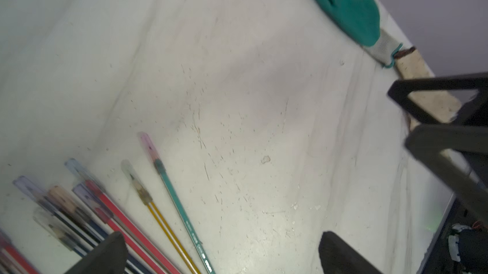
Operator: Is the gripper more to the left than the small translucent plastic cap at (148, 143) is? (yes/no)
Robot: No
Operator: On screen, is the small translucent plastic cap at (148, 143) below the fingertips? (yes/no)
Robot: No.
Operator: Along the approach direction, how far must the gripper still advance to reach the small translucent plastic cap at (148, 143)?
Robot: 0.136 m along the approach axis.
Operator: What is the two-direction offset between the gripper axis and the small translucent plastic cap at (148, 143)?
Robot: Move the gripper 0.090 m left and 0.026 m down.
